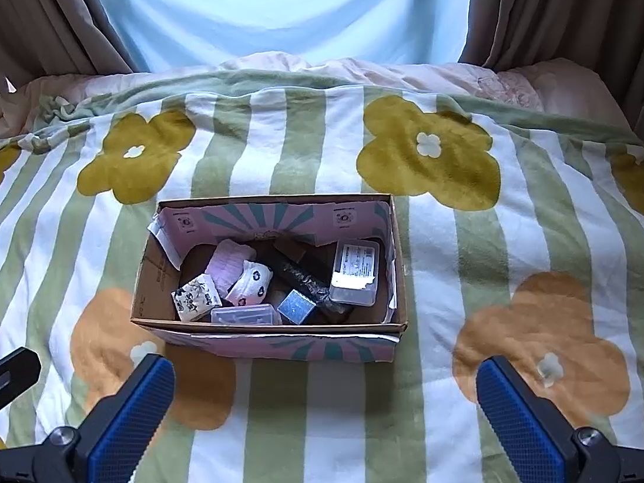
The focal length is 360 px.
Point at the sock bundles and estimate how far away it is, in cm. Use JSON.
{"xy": [243, 275], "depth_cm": 45.7}
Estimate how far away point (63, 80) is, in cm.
77.6
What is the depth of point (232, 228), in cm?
48.8
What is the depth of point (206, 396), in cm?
41.7
